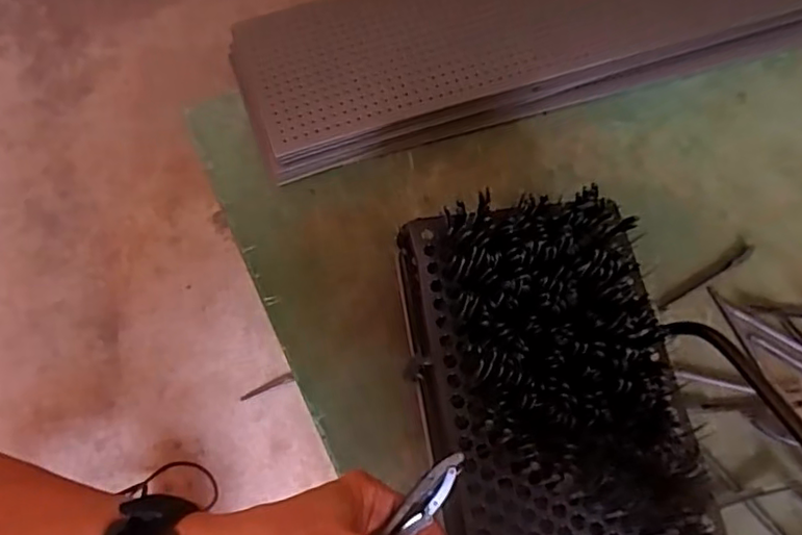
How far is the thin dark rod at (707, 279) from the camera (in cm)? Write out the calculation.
Edges: (657, 309), (751, 244)
Physical size ≈ 8.9 cm
Apparent size = √((751 - 657)² + (309 - 244)²) = 114 px
Focal length ≈ 630 px
Depth = focal length · physical size / apparent size = 630 · 8.9 / 114 = 49.2 cm
